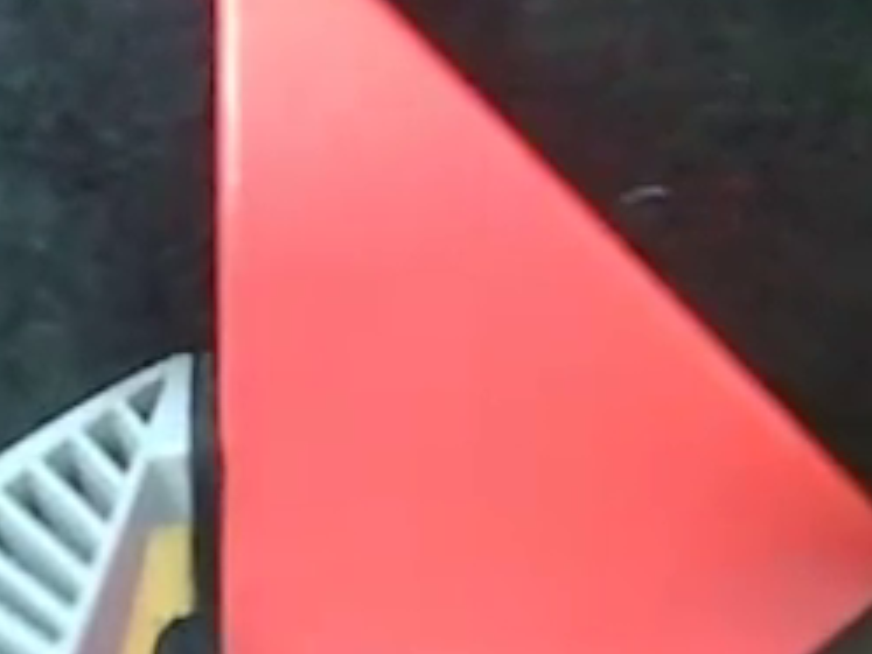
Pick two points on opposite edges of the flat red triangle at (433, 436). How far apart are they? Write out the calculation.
Physical span ~ 4.0 cm
Endpoints: (215, 439), (803, 432)
Apparent span = sqrt((803 - 215)**2 + (439 - 432)**2) = 588 px
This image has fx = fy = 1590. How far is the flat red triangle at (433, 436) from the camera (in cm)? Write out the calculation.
Depth = focal length * physical span / apparent span = 1590 * 4.0 / 588 = 10.8 cm
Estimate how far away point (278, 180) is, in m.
0.10
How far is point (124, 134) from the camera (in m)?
0.11
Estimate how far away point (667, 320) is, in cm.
10.6
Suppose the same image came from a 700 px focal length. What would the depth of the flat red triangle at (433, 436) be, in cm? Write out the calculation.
Depth = focal length * physical span / apparent span = 700 * 4.0 / 588 = 4.8 cm
